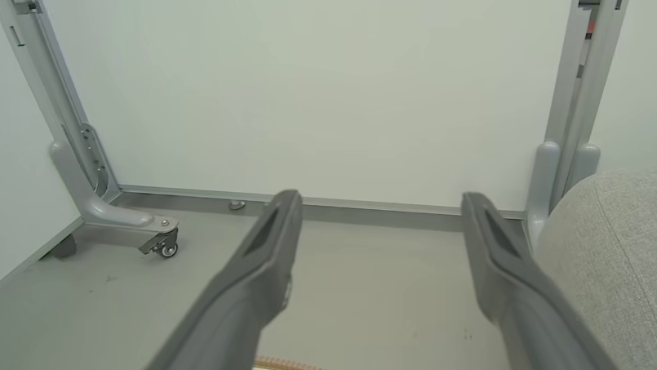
<question>Depth to the spot at <153, 329>, please. I need it in centimetres. Format: JSON</question>
<answer>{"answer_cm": 71.3}</answer>
<question>If I'm looking through this camera, how far away is the spot at <256, 131> in centimetres? Format: JSON</question>
<answer>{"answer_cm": 81.2}</answer>
<question>Checking: how far is the spot at <386, 249> from my camera right now in centimetres? Format: JSON</question>
<answer>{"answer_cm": 81.4}</answer>
<question>Taking depth into account, what's the distance between the spot at <13, 15> and the spot at <256, 131> in centimetres? Format: JSON</question>
<answer>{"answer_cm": 44.5}</answer>
